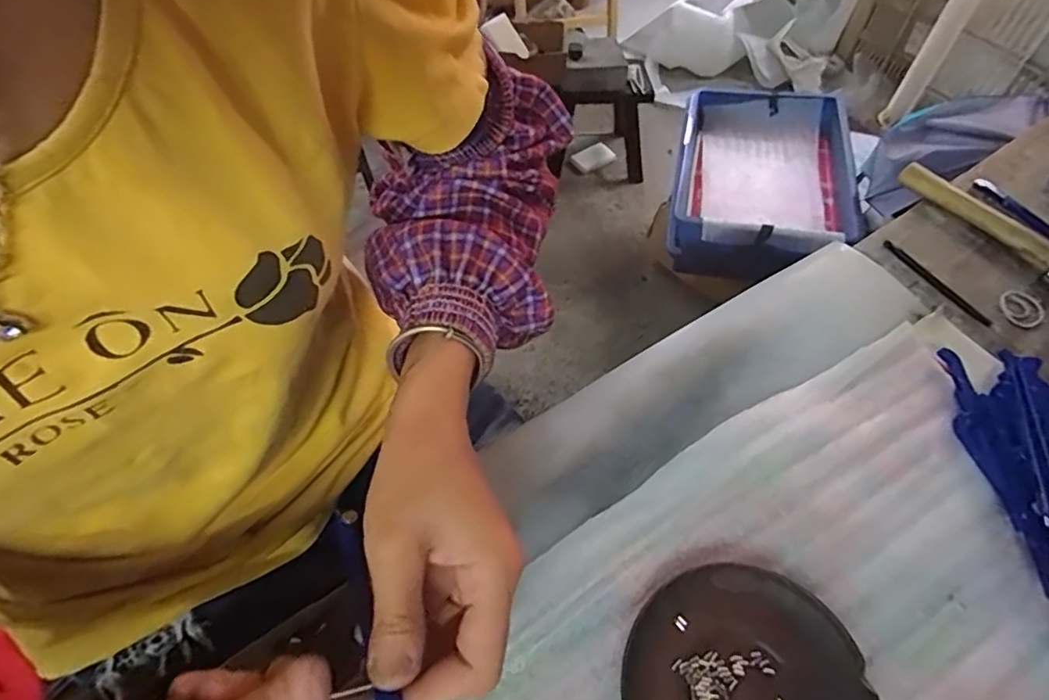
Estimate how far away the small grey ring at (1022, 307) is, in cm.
45.2
